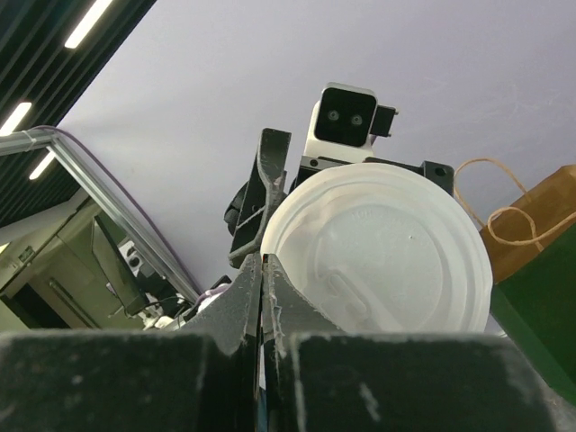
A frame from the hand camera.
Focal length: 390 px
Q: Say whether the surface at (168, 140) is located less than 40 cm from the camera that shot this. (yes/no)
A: no
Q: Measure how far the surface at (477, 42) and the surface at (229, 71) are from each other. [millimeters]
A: approximately 451 mm
